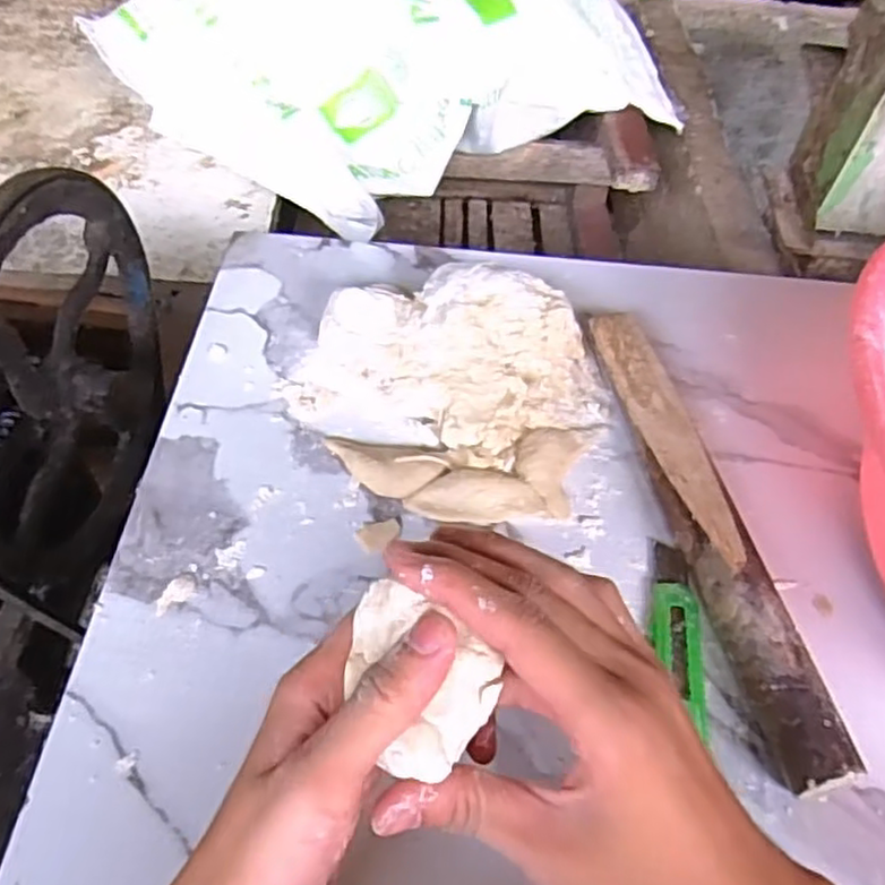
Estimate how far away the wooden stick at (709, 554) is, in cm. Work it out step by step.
Edge pixels: (594, 314), (827, 784)
True span ≈ 29.9 cm
Apparent span = √((827 - 594)² + (784 - 314)²) = 525 px
Focal length ≈ 770 px
Distance from the camera = focal length × true span / apparent span = 770 × 29.9 / 525 = 43.9 cm
